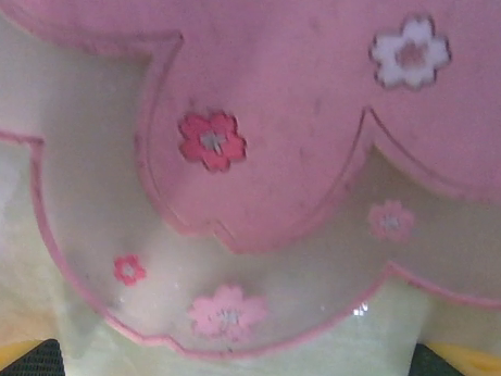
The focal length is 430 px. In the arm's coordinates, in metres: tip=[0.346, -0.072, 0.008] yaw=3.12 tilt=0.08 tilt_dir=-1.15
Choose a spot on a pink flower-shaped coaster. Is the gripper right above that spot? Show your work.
Pink flower-shaped coaster: pixel (316, 73)
Going straight down, the gripper lands at: (234, 335)
Offset right in the image: about 0.012 m
Offset up in the image: about 0.057 m
Image right, in the arm's axes = (cos(yaw), sin(yaw)) = (cos(3.12), sin(3.12)) = (-1.000, 0.022)
Image up, in the arm's axes = (-sin(yaw), cos(yaw)) = (-0.022, -1.000)
Move = offset right * image right + offset up * image up = 0.012 * (-1.000, 0.022) + 0.057 * (-0.022, -1.000) = (-0.013, -0.057) m
Goal = tip + move = (0.346, -0.072) + (-0.013, -0.057) = (0.333, -0.129) m
Length of the move = sqrt((-0.013)^2 + (-0.057)^2) = 0.058 m
Lined up (within 0.02 m)? 0.058 >= 0.02, so no
